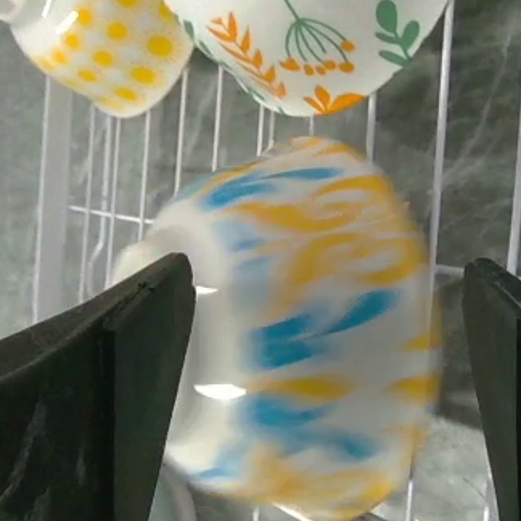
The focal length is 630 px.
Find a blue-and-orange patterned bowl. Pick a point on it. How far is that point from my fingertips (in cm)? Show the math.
Where the fingertips would meet: pixel (338, 264), depth ~ 14.9 cm
Blue-and-orange patterned bowl: pixel (309, 389), depth ~ 15.2 cm
Forward = object depth - fingertip depth = 15.2 - 14.9 = 0.3 cm
Right of the fingertips ~ -0.7 cm
Down from the fingertips ~ 3.1 cm
Total distance = sqrt(forward**2 + right**2 + down**2) = sqrt(0.3**2 + (-0.7)**2 + 3.1**2) = 3.2 cm
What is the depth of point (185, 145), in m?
0.35
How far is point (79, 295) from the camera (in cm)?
42.6
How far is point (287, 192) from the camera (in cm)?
16.8
